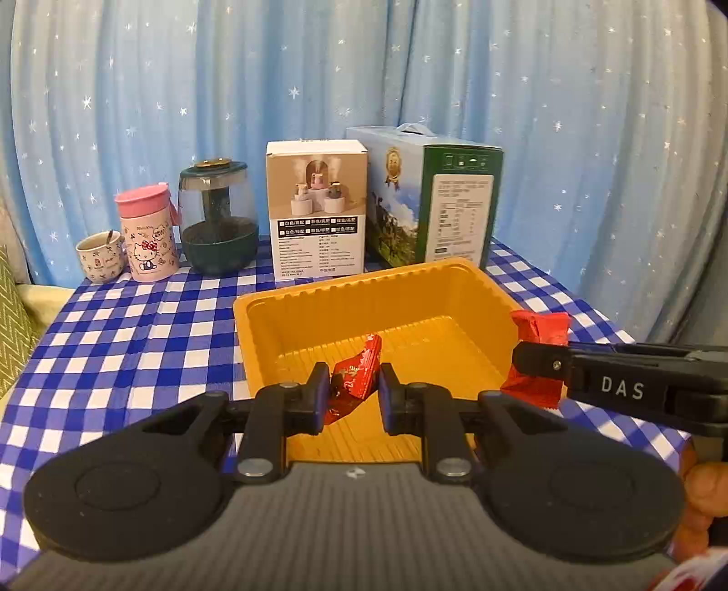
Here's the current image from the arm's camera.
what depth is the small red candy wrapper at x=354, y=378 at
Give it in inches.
I'd estimate 5.6 inches.

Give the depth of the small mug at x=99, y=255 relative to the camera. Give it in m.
Estimated at 0.426 metres.

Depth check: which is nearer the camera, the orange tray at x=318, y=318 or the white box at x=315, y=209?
The orange tray is closer.

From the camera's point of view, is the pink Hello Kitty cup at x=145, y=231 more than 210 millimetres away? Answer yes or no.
yes

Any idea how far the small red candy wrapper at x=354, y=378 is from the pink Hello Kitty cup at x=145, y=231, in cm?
44.5 centimetres or so.

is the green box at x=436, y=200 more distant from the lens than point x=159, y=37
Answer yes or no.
no

